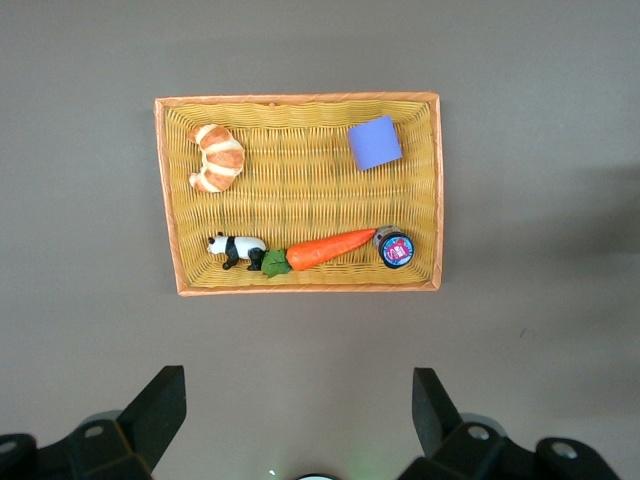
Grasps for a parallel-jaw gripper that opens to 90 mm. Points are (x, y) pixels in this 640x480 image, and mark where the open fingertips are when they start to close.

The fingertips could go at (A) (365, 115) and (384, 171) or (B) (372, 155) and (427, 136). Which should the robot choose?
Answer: A

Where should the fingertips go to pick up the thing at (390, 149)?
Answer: [[345, 153], [399, 135]]

